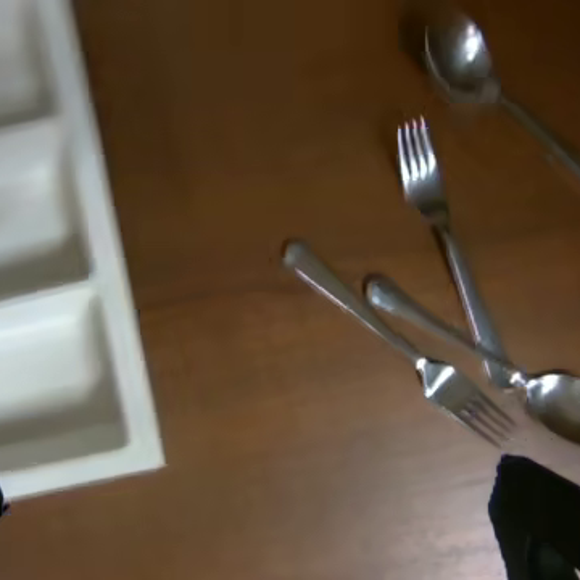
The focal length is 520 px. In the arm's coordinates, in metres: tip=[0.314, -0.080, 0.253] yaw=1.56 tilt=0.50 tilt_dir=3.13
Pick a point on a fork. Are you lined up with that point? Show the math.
Fork: pixel (445, 242)
Where the gripper would land: (238, 365)
Error right in the picture ≈ 0.142 m
Error up in the picture ≈ 0.087 m
Picture right, in the arm's axes = (cos(yaw), sin(yaw)) = (cos(1.56), sin(1.56)) = (0.011, 1.000)
Picture up, in the arm's axes = (-sin(yaw), cos(yaw)) = (-1.000, 0.011)
Move = error right × picture right + error up × picture up = 0.142 × (0.011, 1.000) + 0.087 × (-1.000, 0.011) = (-0.085, 0.143) m
Goal = tip + move = (0.314, -0.080) + (-0.085, 0.143) = (0.229, 0.063) m
Distance to move = √((-0.085)² + 0.143²) = 0.166 m
Lined up (within 0.02 m)? 0.166 ≥ 0.02, so no
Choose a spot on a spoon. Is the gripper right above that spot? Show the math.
Spoon: pixel (503, 97)
Where the gripper would land: (238, 365)
Error right in the picture ≈ 0.186 m
Error up in the picture ≈ 0.190 m
Picture right, in the arm's axes = (cos(yaw), sin(yaw)) = (cos(1.56), sin(1.56)) = (0.011, 1.000)
Picture up, in the arm's axes = (-sin(yaw), cos(yaw)) = (-1.000, 0.011)
Move = error right × picture right + error up × picture up = 0.186 × (0.011, 1.000) + 0.190 × (-1.000, 0.011) = (-0.188, 0.188) m
Goal = tip + move = (0.314, -0.080) + (-0.188, 0.188) = (0.126, 0.108) m
Distance to move = √((-0.188)² + 0.188²) = 0.266 m
Lined up (within 0.02 m)? 0.266 ≥ 0.02, so no
